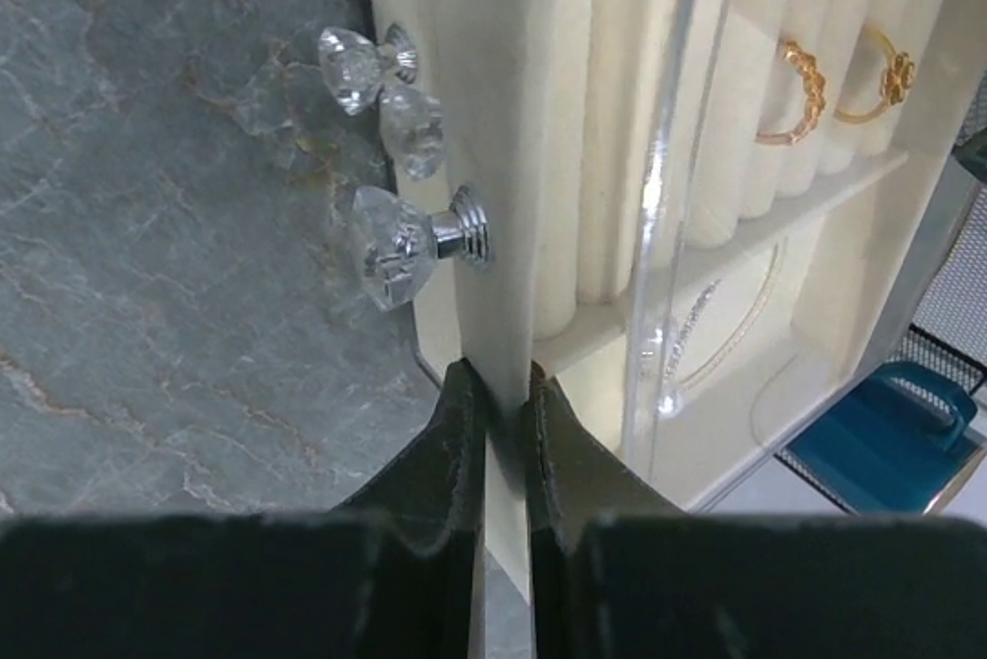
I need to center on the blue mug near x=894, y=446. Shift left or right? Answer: Right!
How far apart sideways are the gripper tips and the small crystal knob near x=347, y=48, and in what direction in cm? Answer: Around 3.7 centimeters to the left.
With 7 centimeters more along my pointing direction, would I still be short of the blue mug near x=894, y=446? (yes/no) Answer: Yes
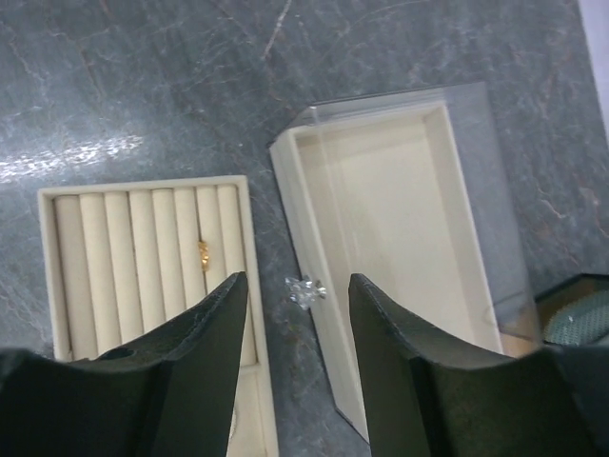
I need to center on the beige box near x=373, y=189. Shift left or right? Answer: Right!
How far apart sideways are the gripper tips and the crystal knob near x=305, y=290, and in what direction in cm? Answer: Around 0.4 centimeters to the right.
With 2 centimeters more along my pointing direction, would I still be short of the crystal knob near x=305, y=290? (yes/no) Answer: Yes
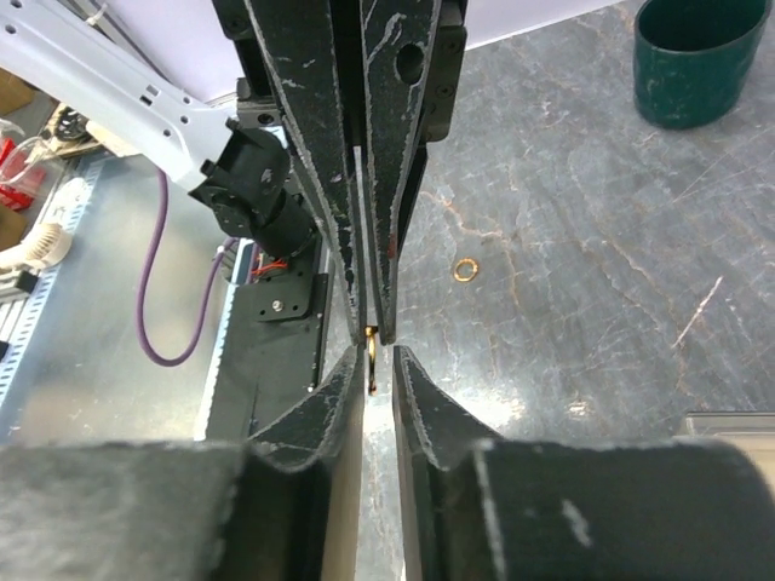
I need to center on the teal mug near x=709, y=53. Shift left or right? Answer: Right!
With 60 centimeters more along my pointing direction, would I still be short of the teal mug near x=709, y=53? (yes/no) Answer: No
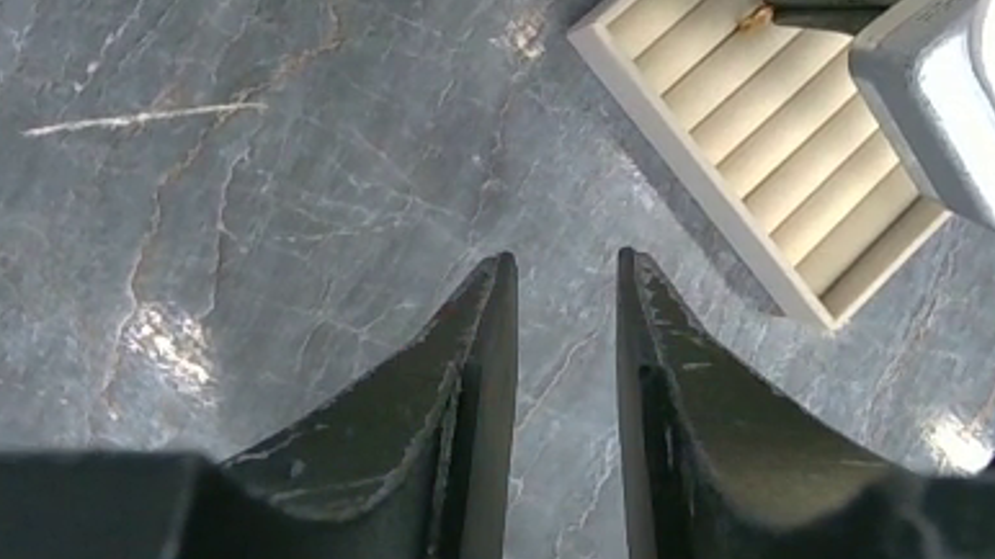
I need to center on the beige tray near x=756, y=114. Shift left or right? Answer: Right!
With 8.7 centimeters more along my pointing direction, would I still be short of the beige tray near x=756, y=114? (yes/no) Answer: Yes
